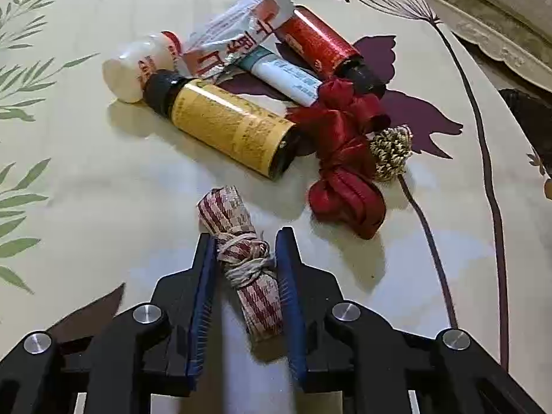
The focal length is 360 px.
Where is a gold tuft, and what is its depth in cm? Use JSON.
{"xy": [392, 148], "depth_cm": 14.2}
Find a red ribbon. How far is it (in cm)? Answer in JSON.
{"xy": [345, 166], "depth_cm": 13.2}
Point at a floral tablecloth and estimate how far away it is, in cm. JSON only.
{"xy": [4, 207], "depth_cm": 13.0}
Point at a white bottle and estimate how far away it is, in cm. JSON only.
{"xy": [137, 65], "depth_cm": 15.4}
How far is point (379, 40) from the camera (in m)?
0.218
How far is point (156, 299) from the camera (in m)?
0.087
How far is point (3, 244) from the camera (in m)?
0.121
